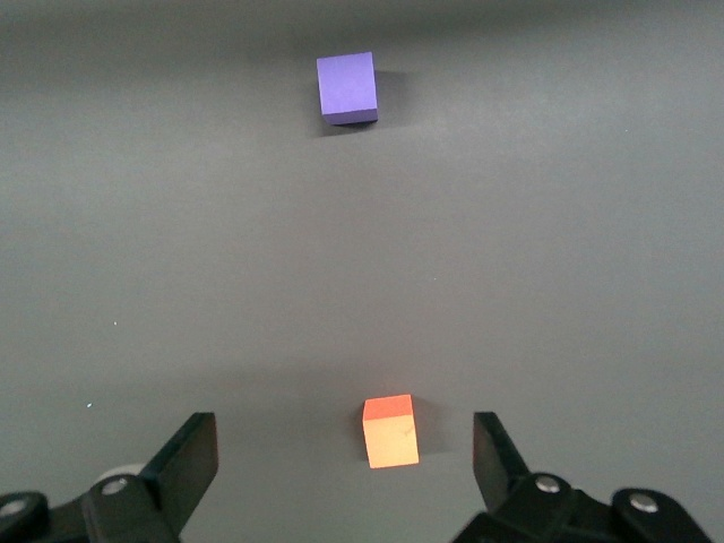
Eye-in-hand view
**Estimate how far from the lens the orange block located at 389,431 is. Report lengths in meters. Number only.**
0.525

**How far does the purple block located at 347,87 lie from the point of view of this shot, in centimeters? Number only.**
47.7

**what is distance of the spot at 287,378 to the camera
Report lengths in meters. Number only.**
0.584

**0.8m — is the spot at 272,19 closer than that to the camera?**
yes

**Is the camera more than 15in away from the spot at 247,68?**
yes

